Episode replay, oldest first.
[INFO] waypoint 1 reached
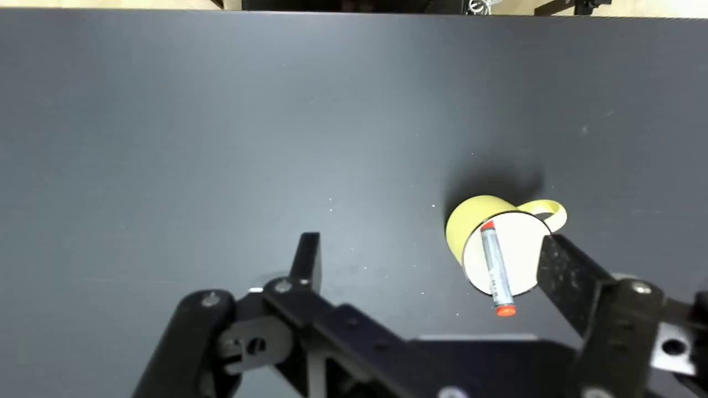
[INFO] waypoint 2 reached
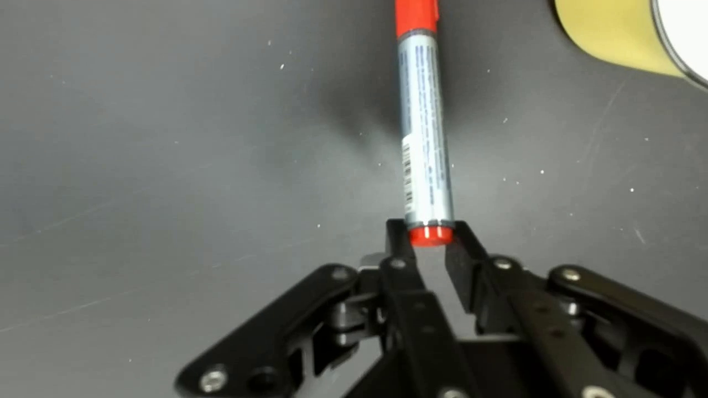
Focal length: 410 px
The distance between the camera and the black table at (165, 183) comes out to 25cm.
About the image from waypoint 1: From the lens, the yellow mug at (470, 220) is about 43cm away.
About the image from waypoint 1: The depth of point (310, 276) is 13cm.
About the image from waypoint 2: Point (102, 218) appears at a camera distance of 26cm.
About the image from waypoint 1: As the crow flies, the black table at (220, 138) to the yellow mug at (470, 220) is 28cm.
